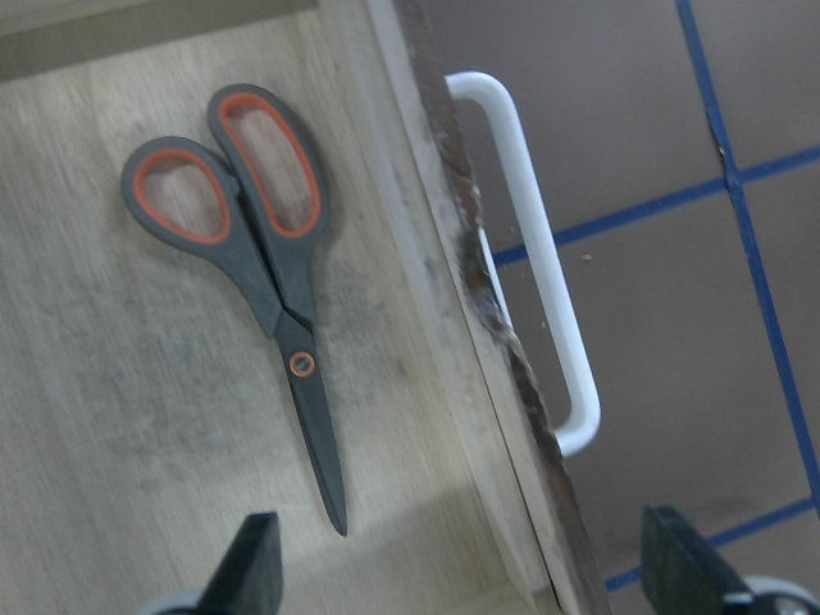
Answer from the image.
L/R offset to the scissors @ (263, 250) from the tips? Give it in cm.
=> 7.7 centimeters to the left
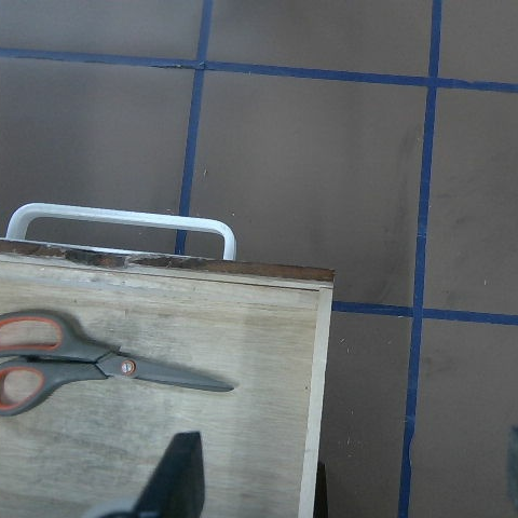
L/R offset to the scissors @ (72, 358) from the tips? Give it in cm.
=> 19.6 centimeters to the left
